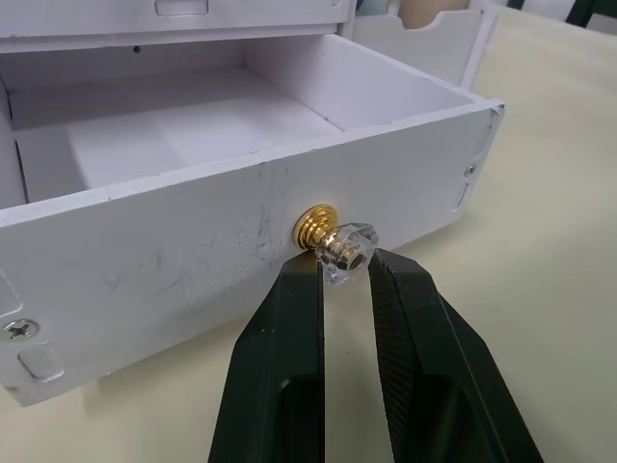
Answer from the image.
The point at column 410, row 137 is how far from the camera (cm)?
9.9
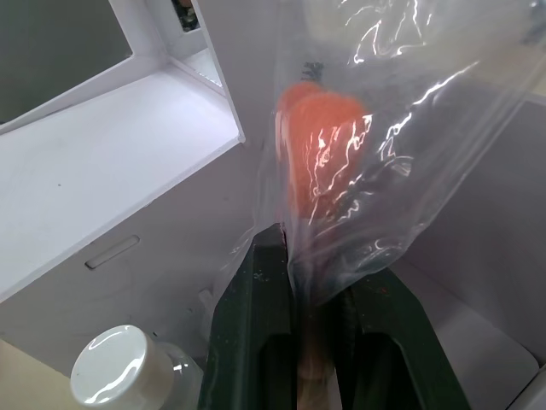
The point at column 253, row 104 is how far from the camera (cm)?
12.2
